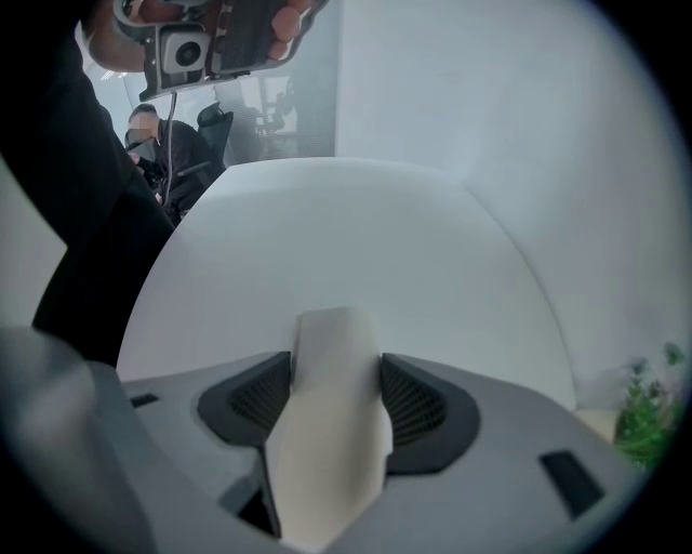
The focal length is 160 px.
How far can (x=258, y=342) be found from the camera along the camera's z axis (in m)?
0.12

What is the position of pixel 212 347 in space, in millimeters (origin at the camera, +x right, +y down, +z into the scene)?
(-116, 64, 113)

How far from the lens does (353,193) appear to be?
0.828 feet

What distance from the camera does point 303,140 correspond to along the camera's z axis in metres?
0.82

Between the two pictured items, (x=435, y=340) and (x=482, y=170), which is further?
(x=482, y=170)

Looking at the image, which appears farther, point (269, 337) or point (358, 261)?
point (358, 261)

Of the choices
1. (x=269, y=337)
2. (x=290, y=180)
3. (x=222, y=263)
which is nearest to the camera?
(x=269, y=337)

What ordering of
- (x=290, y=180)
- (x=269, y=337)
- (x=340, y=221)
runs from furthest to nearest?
(x=290, y=180)
(x=340, y=221)
(x=269, y=337)

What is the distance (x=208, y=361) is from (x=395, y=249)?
22.1 cm

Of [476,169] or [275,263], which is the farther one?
[476,169]

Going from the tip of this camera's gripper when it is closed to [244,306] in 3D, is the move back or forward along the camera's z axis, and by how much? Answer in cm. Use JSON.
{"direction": "forward", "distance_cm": 3.1}

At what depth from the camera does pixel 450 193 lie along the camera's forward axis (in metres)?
0.29

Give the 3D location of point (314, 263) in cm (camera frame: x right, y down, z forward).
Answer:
(-3.3, -1.3, 16.9)

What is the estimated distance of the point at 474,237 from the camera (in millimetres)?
215

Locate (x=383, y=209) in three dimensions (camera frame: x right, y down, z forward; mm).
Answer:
(57, -99, 231)

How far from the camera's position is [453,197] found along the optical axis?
0.929ft

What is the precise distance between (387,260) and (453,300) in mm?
83

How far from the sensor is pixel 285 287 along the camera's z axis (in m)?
0.15

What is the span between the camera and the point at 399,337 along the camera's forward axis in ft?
0.43

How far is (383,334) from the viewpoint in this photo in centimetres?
13.2

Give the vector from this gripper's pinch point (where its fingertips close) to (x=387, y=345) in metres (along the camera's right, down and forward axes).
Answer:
(0.042, 0.005, 0.021)

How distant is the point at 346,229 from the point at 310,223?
0.05 metres

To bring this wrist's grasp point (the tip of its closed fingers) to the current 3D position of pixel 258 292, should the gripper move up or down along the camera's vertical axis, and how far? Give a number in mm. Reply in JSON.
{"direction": "up", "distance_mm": 36}

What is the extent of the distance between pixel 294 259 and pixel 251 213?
117 mm

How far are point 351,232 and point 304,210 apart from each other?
0.08 metres

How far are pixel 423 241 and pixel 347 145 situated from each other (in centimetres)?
70.7

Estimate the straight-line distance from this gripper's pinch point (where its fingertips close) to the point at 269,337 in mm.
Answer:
59
